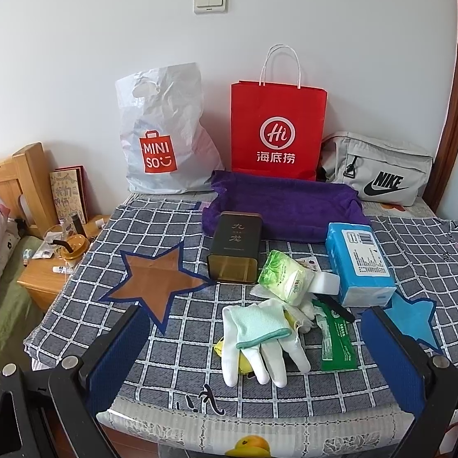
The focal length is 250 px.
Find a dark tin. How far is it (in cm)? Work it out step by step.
Location: (238, 246)
Endpoints: (211, 245), (259, 250)
Apparent size = √((259 − 211)² + (250 − 245)²) = 48 px
True size ≈ 7.5 cm
Distance from the camera = focal length × true size ÷ apparent size = 250 × 7.5 ÷ 48 = 39.1 cm
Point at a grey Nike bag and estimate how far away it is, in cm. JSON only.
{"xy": [380, 174], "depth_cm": 61.3}
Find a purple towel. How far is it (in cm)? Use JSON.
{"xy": [285, 209], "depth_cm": 59.0}
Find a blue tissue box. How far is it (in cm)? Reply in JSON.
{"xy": [359, 263], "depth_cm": 38.5}
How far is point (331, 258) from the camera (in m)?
0.455
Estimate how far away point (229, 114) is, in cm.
65.6
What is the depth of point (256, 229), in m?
0.435
